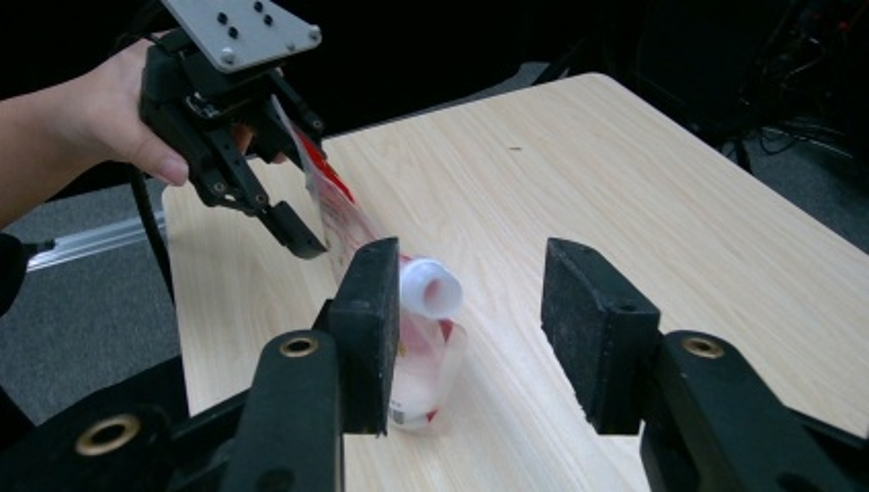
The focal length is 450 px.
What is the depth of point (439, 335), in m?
0.192
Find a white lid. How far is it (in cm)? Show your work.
Pixel: (429, 288)
Edge pixels: (431, 259), (431, 318)
Apparent span = 318 − 259 = 59 px
Actual span ≈ 2.1 cm
Depth = focal length × actual span / apparent span = 450 × 2.1 / 59 = 16.0 cm
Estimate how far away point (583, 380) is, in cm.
8.3
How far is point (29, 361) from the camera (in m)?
0.973
